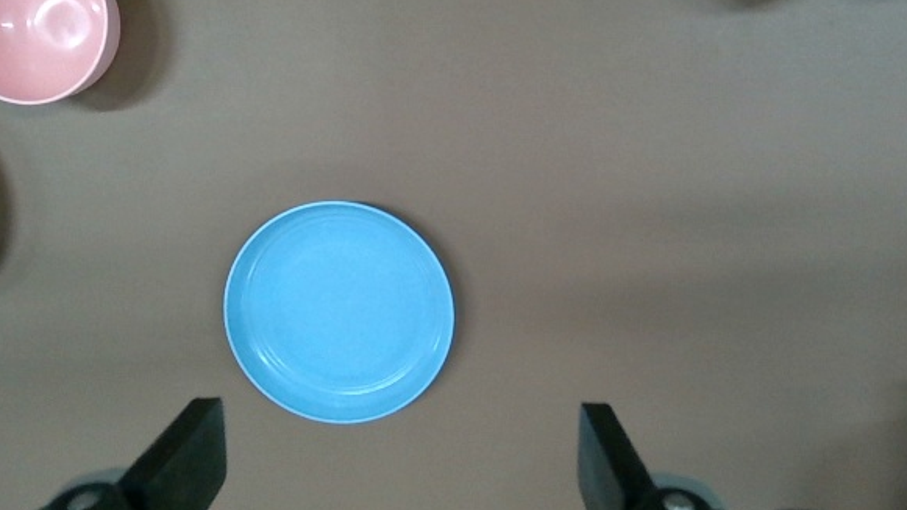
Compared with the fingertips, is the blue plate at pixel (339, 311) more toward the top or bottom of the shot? The blue plate at pixel (339, 311) is closer to the top edge than the fingertips.
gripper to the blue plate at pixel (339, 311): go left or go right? Left, that's it.
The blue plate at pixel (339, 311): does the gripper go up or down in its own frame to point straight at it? Move the gripper down.
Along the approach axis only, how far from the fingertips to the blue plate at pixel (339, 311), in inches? 14.5 in in the pointing direction.
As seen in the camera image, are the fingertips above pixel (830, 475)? Yes.
